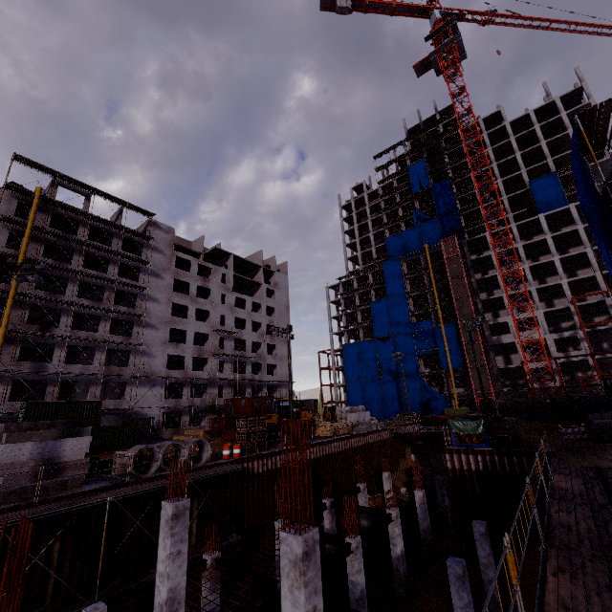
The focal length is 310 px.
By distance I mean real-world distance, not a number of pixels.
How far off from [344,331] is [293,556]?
64928mm

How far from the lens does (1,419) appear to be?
2989 cm

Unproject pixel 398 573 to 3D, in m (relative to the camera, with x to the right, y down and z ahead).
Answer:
(5.54, 16.05, 18.38)

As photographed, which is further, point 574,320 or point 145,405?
point 574,320

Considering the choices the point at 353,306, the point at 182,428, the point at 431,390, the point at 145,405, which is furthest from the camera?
the point at 353,306

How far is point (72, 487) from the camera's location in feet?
51.5

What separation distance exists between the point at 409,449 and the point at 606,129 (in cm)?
4231

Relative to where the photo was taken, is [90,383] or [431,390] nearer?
[90,383]

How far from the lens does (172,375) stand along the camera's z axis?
44.3m

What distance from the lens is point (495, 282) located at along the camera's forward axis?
2253 inches

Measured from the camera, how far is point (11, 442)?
632 inches

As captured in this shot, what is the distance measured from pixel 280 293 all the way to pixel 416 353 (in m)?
30.7

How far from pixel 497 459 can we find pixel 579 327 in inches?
1535

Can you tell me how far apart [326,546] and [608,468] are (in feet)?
56.9

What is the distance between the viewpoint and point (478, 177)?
214 feet

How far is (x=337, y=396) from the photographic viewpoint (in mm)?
68562

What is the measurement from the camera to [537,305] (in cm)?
4909

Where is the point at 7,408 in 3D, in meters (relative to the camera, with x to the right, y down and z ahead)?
(-29.54, 10.16, 30.25)

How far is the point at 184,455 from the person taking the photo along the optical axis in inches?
782

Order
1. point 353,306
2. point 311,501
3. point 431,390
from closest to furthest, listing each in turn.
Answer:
point 311,501
point 431,390
point 353,306

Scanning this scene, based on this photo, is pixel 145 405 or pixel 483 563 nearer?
pixel 483 563

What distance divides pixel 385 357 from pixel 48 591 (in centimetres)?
5509

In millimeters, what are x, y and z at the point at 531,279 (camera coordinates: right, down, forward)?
(37096, -4332, 50406)
